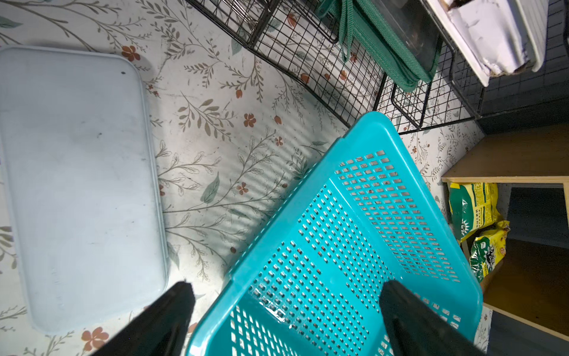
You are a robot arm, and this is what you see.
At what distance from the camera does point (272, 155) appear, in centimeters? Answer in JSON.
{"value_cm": 26.2}
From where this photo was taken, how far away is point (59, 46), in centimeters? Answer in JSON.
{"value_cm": 17.3}
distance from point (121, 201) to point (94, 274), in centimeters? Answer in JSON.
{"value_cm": 5.6}
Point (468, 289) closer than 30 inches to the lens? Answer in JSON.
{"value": true}
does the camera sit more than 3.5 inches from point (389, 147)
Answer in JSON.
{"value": true}
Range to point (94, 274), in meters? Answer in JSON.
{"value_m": 0.159}
